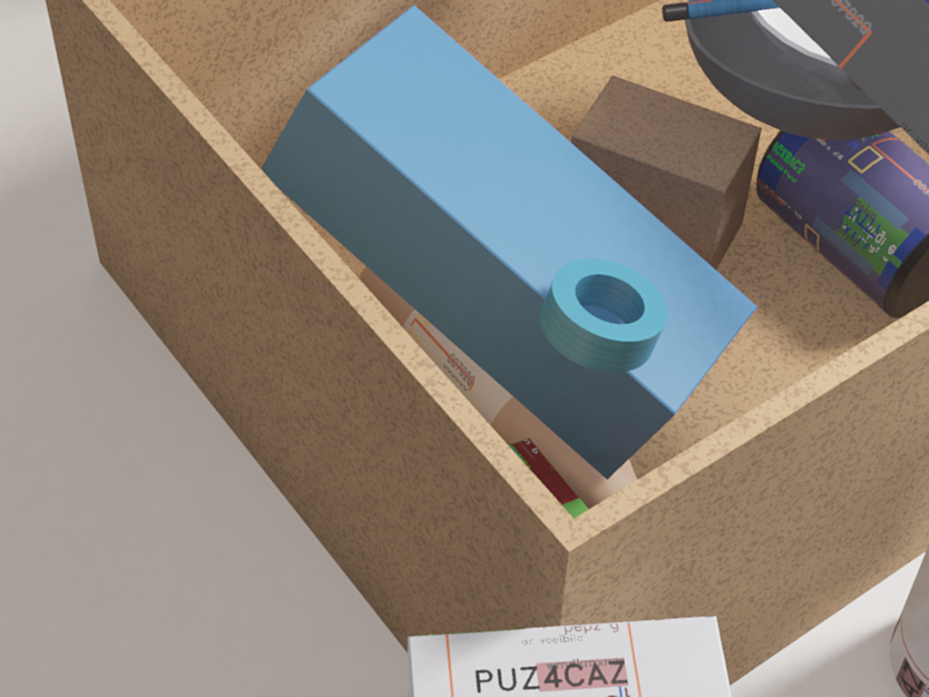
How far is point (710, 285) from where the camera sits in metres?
0.863

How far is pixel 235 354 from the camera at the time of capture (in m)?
0.868

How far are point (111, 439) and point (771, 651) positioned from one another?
1.140 ft

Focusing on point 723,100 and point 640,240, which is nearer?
point 640,240

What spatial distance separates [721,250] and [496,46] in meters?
0.192

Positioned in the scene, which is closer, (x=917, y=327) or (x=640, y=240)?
(x=917, y=327)

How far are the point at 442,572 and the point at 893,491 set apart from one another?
20.7 cm

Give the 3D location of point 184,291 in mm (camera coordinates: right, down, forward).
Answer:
(-137, -28, 891)

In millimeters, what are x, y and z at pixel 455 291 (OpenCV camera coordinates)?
(-4, -26, 839)

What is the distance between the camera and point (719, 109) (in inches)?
42.83

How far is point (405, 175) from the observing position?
815 millimetres

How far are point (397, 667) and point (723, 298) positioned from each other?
0.761 feet

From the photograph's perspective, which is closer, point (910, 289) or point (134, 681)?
point (134, 681)

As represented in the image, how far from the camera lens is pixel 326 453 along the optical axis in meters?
0.820

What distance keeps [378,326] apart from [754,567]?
195 mm

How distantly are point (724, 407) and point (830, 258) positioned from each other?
10.6cm

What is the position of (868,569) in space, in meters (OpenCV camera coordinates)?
(0.191, 0.105, 0.861)

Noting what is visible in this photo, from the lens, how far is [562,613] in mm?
670

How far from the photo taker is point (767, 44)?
1011mm

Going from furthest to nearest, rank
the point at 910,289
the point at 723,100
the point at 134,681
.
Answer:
the point at 723,100
the point at 910,289
the point at 134,681

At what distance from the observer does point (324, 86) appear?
0.822 m

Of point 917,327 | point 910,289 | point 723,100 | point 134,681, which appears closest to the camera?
point 917,327

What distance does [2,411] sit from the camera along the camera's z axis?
942mm
